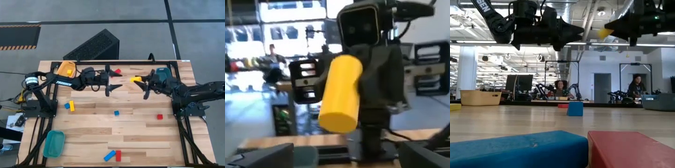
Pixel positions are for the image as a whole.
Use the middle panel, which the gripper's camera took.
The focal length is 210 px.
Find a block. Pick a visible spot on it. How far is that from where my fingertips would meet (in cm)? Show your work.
Where the fingertips would meet: at (346, 151), depth ≈ 11.0 cm
Block: at (340, 94), depth ≈ 15.6 cm
Forward = object depth - fingertip depth = 15.6 - 11.0 = 4.6 cm
Right of the fingertips ≈ 0.0 cm
Down from the fingertips ≈ -3.5 cm
Distance = √(forward² + right² + down²) = √(4.6² + 0.0² + (-3.5)²) = 5.8 cm
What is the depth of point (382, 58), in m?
0.198
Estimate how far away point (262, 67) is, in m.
3.638
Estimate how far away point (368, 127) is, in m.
0.526
